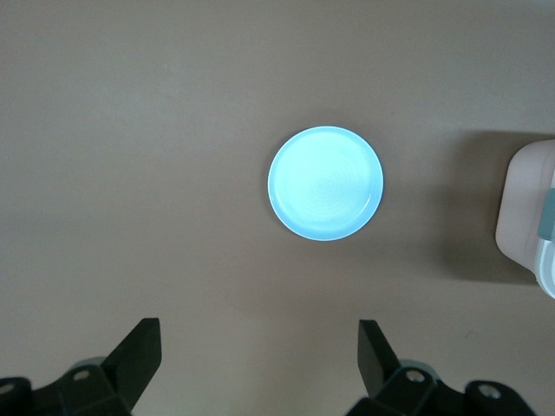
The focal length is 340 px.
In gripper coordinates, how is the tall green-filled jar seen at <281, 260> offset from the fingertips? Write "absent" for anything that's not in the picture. absent
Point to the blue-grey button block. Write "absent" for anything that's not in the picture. absent
